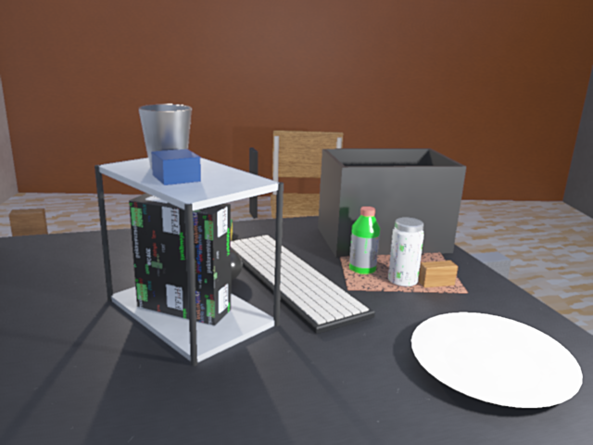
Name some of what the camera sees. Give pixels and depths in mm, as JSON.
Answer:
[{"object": "box", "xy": [169, 258], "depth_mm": 906}, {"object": "keyboard", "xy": [301, 286], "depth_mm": 1061}]

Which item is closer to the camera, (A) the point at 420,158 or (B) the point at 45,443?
(B) the point at 45,443

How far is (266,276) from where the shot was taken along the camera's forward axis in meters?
1.095

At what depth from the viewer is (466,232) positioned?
405.5cm

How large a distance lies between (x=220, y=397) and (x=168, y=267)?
0.261 metres

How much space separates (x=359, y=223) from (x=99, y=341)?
0.570 m

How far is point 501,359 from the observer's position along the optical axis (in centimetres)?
86.6

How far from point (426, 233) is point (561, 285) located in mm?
2404

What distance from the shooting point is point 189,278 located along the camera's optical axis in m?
0.772

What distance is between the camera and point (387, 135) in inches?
181.22

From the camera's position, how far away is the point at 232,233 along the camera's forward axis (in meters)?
1.357

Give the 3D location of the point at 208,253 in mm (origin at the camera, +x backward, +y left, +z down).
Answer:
(-872, 146, 52)

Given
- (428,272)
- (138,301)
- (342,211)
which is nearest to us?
(138,301)

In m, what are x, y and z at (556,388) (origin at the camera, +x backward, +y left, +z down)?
(-0.782, -0.390, 0.249)

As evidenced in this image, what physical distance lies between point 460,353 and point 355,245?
1.153 ft

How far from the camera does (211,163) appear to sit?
965 millimetres

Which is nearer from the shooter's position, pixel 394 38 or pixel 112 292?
pixel 112 292

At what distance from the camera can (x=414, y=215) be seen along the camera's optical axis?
1242 mm
